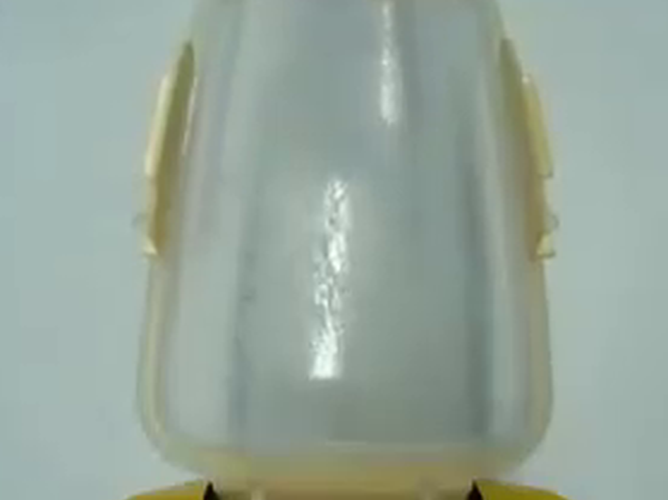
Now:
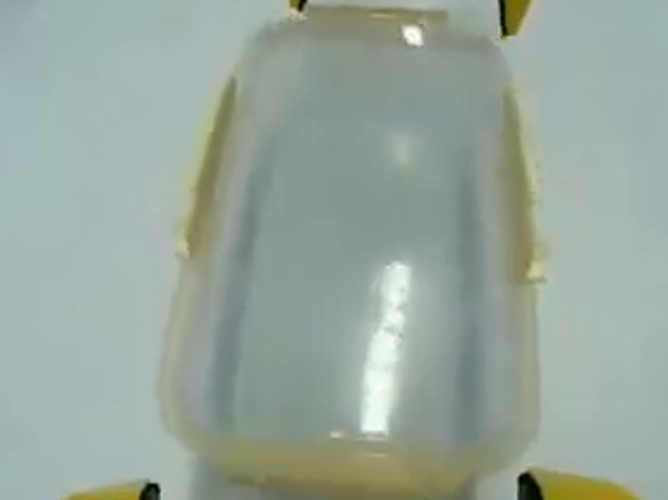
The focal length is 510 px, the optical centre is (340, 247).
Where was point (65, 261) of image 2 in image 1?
[82, 124]
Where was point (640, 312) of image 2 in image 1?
[565, 115]
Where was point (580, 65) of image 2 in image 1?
out of view
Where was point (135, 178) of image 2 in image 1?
[136, 55]
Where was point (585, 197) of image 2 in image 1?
[510, 30]
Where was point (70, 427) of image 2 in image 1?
[86, 245]
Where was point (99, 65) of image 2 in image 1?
out of view
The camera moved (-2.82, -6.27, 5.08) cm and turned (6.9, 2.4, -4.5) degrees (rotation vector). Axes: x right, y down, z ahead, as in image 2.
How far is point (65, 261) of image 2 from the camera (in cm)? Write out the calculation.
In image 1: (82, 124)
Lens distortion: too large to triangulate
Estimated depth ≈ 23.1 cm
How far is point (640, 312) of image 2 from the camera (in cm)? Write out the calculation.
In image 1: (565, 115)
Lens distortion: too large to triangulate
Estimated depth ≈ 21.3 cm
